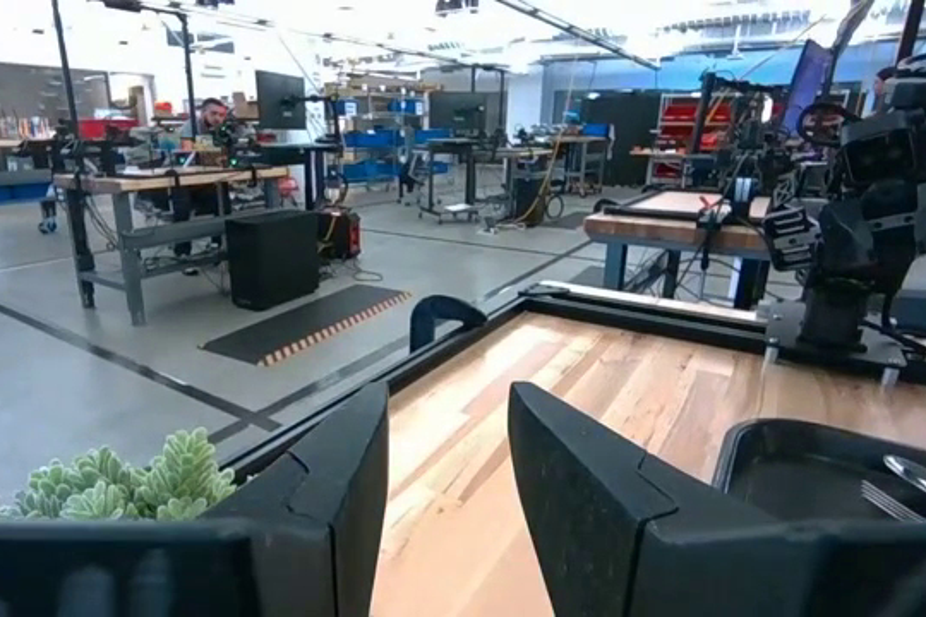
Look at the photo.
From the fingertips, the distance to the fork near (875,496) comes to 43.4 cm.
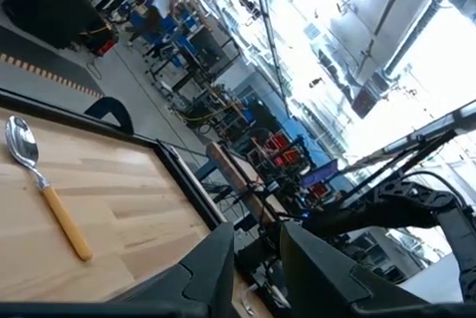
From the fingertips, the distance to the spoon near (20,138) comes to 37.9 cm.
